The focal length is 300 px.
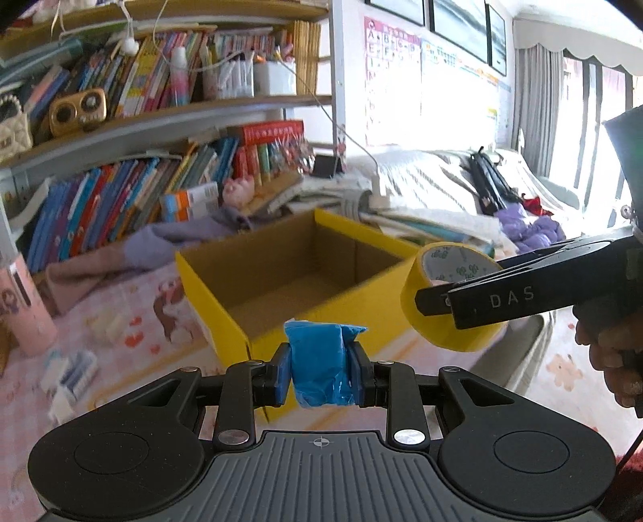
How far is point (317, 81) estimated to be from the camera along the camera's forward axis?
791 mm

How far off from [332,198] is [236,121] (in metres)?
0.489

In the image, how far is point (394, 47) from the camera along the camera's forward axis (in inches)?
47.18

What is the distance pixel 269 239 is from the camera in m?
0.446

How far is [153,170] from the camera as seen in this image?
2.072 feet

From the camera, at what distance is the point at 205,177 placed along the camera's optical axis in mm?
735

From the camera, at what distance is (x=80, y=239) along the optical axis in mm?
555

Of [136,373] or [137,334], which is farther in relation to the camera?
[137,334]

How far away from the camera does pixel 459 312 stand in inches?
6.10

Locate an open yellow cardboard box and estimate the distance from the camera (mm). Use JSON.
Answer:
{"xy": [225, 281], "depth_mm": 421}

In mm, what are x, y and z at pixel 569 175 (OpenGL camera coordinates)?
(2874, 1192, -2467)

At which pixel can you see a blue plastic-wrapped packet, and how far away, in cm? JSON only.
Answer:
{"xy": [321, 361], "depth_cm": 12.4}

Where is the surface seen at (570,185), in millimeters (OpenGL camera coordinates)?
(2904, 1084, -2517)

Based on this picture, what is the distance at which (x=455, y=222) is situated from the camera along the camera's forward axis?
58.7cm

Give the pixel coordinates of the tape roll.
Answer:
[447,336]

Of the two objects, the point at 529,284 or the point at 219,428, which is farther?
the point at 529,284

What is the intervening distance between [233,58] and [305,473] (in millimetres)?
777

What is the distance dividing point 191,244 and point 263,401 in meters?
0.628

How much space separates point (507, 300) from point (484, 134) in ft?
9.051

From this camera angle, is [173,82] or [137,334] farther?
[173,82]
